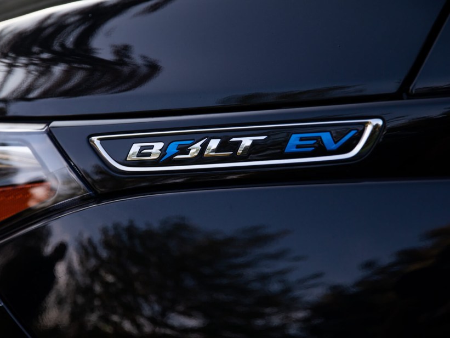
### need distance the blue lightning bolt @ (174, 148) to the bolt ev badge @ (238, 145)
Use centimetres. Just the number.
4.9

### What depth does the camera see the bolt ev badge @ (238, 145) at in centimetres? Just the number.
59.0

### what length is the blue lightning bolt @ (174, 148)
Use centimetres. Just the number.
3.1

